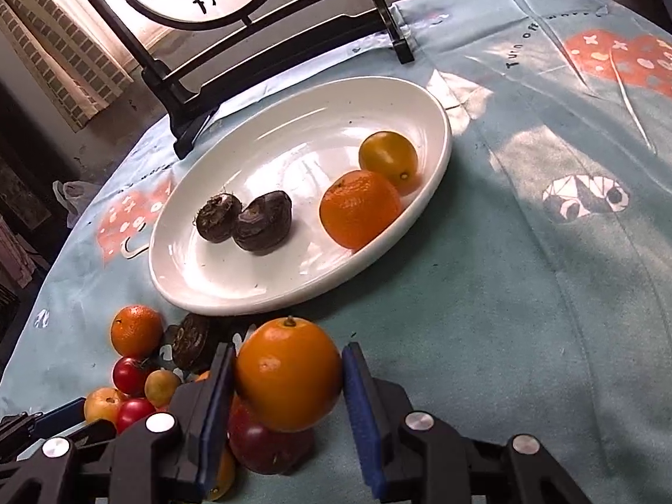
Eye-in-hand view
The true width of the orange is 35 mm.
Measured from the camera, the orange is 105 mm away.
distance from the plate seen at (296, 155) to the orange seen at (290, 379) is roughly 256 mm
